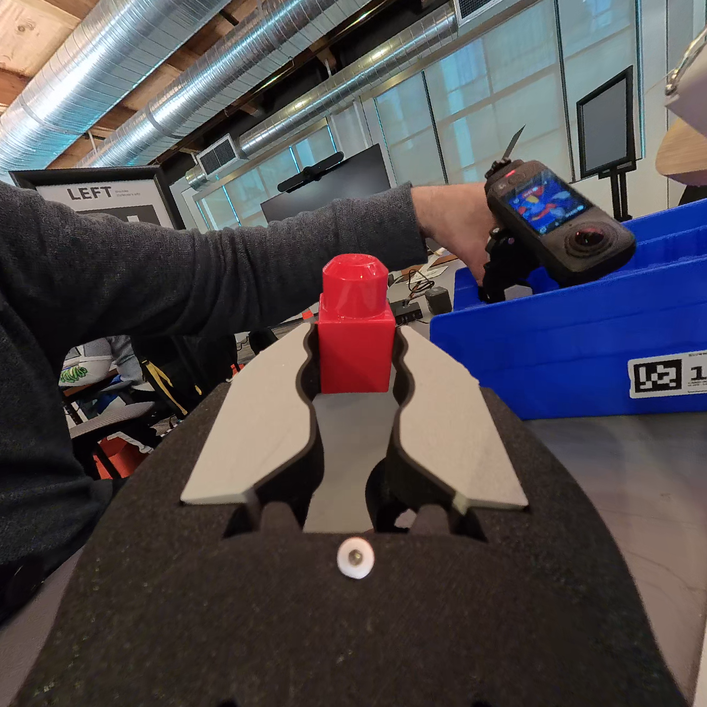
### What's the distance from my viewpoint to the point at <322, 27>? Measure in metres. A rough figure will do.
About 2.6 m

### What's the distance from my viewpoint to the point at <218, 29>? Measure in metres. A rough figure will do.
About 3.1 m

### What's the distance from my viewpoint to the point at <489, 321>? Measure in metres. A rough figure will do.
About 0.2 m

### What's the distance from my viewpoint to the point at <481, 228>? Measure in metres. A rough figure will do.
About 0.3 m

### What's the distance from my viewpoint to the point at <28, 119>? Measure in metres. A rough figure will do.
About 2.6 m

